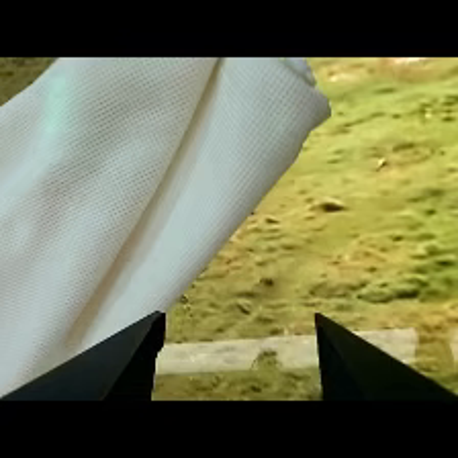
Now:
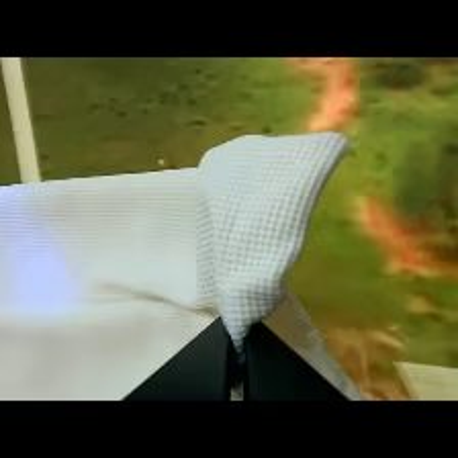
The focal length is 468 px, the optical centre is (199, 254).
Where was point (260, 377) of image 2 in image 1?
on the gripper
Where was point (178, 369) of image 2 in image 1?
on the gripper
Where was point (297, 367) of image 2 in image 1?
on the gripper
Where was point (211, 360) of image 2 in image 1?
on the gripper
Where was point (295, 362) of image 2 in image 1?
on the gripper
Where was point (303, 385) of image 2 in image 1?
on the gripper
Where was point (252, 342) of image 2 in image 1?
on the gripper
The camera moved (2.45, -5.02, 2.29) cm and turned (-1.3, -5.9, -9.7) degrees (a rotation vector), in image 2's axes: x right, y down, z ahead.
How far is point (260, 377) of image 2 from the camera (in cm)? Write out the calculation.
Match in image 1: it moves with the camera, so can't triangulate
Depth by eye ≈ 11.6 cm
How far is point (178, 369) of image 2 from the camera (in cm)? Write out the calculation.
Match in image 1: it moves with the camera, so can't triangulate
Depth by eye ≈ 11.7 cm
